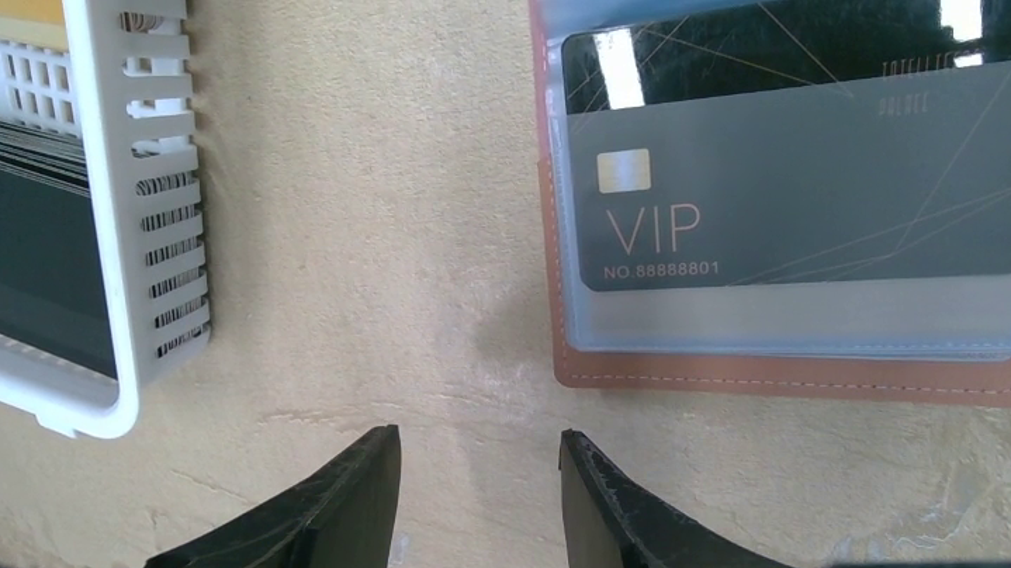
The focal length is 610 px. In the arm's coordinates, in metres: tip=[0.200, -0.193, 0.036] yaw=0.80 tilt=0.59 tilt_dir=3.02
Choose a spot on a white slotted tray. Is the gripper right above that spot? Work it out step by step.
White slotted tray: at (104, 93)
Going straight down, the gripper lands at: (515, 394)
Gap right in the picture ≈ -0.082 m
Gap up in the picture ≈ 0.078 m
Picture right, in the arm's axes = (cos(yaw), sin(yaw)) = (cos(0.80), sin(0.80)) = (0.697, 0.717)
Picture up, in the arm's axes = (-sin(yaw), cos(yaw)) = (-0.717, 0.697)
Move = gap right * picture right + gap up * picture up = -0.082 * (0.697, 0.717) + 0.078 * (-0.717, 0.697) = (-0.113, -0.004) m
Goal = tip + move = (0.200, -0.193) + (-0.113, -0.004) = (0.087, -0.197) m
Distance to move = sqrt((-0.113)^2 + (-0.004)^2) = 0.113 m
Lined up (within 0.02 m)? 0.113 >= 0.02, so no
